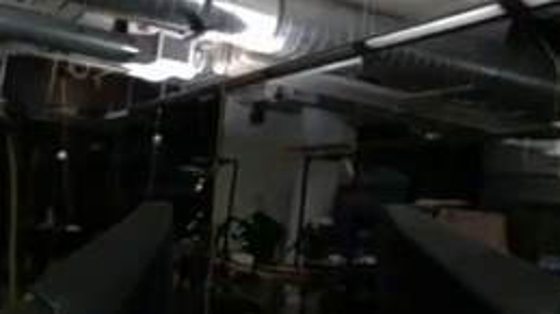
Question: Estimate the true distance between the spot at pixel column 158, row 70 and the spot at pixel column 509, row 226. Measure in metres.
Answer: 3.05 m

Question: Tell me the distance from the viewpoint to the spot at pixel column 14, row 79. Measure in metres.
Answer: 5.60 m

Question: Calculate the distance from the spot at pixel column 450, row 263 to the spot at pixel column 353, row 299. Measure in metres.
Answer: 4.94 m

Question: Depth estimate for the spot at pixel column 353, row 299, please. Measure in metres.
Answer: 4.91 m

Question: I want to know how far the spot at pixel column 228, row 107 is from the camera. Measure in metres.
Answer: 5.91 m

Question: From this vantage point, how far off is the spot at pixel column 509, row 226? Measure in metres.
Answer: 5.62 m

